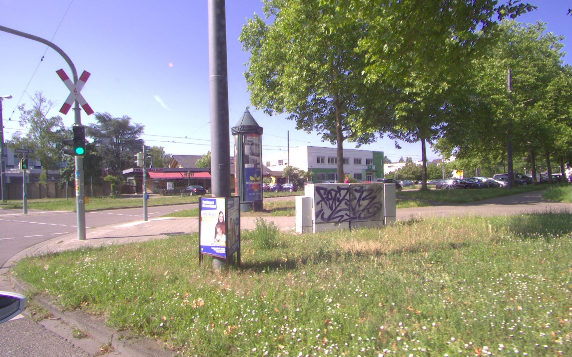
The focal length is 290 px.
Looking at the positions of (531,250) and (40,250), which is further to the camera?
(40,250)

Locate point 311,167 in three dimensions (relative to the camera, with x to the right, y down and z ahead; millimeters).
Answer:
(5678, -3709, 66918)

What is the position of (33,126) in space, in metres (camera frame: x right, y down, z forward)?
(-33.97, -7.46, 39.22)

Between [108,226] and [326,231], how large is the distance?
8.45 m

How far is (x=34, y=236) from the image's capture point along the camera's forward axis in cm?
919

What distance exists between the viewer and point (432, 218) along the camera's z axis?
10.3 meters

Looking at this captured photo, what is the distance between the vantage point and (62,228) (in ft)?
35.8

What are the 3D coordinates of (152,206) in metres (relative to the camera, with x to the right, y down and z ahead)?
(-8.89, 1.44, 19.49)

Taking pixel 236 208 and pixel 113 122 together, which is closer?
pixel 236 208

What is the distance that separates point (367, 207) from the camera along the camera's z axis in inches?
350

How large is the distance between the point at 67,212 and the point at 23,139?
34142 millimetres

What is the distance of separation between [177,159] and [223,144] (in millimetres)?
57169

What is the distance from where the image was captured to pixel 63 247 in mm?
7301

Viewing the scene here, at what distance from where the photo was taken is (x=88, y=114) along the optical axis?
853cm

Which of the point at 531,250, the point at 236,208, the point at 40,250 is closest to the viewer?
the point at 236,208

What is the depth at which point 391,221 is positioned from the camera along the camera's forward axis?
29.7 feet

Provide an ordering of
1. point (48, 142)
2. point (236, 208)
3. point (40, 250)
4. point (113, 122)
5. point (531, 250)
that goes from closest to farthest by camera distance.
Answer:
point (236, 208) < point (531, 250) < point (40, 250) < point (48, 142) < point (113, 122)

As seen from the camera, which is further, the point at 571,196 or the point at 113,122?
the point at 113,122

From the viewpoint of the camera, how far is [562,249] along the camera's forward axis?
5344 millimetres

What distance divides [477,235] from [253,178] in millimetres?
10615

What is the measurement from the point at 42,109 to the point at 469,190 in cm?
5311

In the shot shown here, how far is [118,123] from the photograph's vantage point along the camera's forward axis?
6674 centimetres

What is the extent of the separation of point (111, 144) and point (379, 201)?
79.5 m
